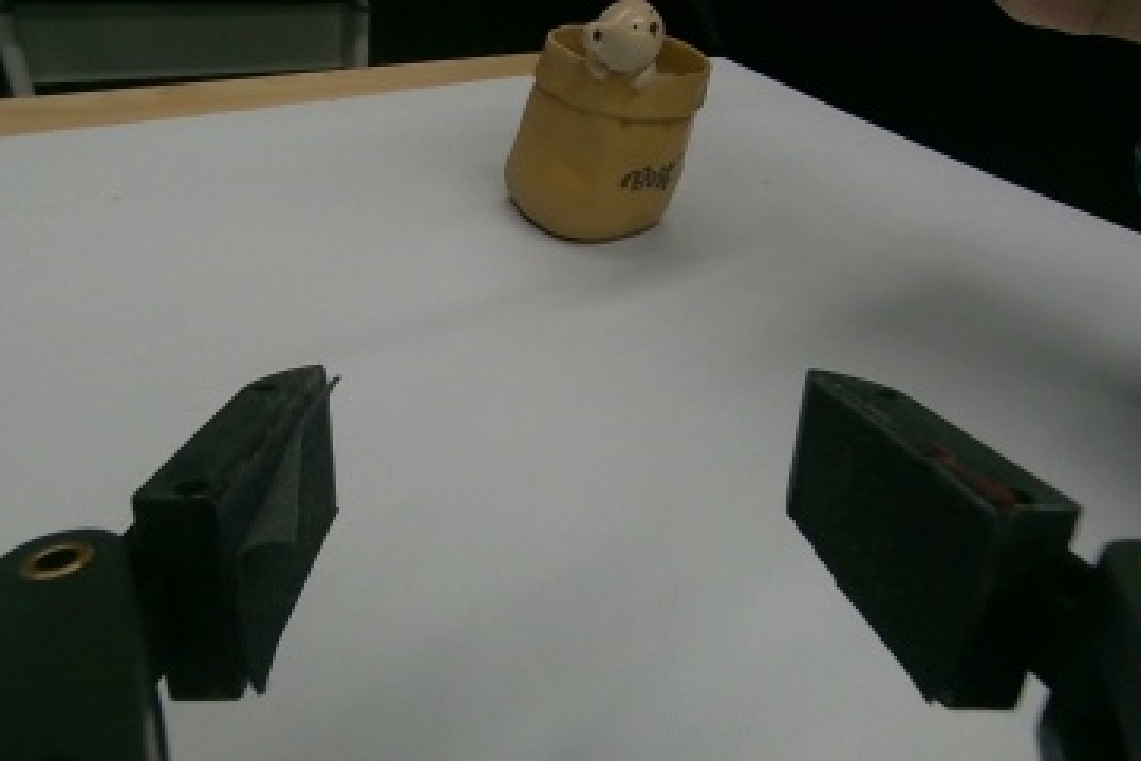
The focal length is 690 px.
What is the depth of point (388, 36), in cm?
158.6
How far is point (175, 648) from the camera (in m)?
0.07
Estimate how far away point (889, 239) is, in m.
0.38
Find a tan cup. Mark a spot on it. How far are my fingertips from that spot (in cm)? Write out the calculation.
Where the fingertips would meet: at (553, 426), depth ≈ 11.4 cm
Tan cup: at (603, 131), depth ≈ 29.2 cm
Forward = object depth - fingertip depth = 29.2 - 11.4 = 17.8 cm
Right of the fingertips ≈ 3.7 cm
Down from the fingertips ≈ -11.3 cm
Total distance = sqrt(forward^2 + right^2 + down^2) = sqrt(17.8^2 + 3.7^2 + (-11.3)^2) = 21.4 cm
